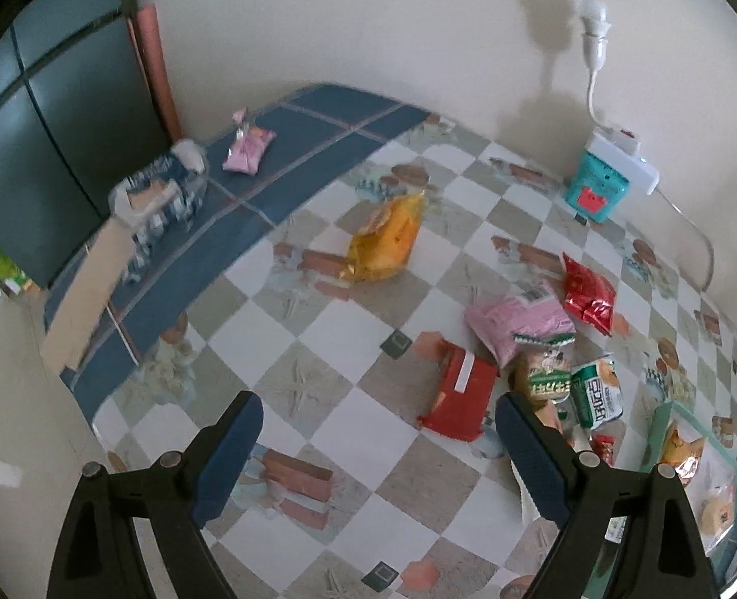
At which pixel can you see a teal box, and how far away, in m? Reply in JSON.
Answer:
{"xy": [599, 187], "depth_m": 0.320}

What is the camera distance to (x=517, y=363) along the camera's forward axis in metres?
0.24

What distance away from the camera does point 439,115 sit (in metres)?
0.47

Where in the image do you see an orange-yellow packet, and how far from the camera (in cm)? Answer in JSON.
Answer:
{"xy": [386, 240], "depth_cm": 26.9}

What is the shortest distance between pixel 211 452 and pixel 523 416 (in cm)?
9.5

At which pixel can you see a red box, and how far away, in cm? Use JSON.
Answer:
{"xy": [460, 400], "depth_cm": 22.2}

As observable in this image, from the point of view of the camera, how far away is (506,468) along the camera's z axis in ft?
0.70

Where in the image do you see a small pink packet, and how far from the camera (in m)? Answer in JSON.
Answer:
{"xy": [247, 146], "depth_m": 0.373}

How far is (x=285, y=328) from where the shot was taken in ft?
0.90

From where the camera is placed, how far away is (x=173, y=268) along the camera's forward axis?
0.31 m

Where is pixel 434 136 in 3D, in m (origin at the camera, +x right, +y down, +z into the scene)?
(0.103, -0.260, 0.440)

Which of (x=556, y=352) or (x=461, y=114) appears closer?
(x=556, y=352)

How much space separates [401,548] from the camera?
0.18 meters

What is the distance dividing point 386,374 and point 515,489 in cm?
15.2

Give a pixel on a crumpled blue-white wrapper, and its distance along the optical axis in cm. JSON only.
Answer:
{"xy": [158, 197], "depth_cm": 32.3}

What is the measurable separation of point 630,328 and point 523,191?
9.32 inches

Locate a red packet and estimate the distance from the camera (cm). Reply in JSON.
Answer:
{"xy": [586, 293], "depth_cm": 26.2}

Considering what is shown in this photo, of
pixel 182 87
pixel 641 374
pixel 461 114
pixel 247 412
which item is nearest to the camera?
pixel 247 412

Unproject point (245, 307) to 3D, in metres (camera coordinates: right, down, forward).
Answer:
(-0.119, 0.007, 0.286)

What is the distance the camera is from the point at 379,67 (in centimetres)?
47.3

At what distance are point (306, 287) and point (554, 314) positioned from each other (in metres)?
0.24

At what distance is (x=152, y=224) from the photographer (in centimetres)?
28.1

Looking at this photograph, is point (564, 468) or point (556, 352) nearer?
point (564, 468)
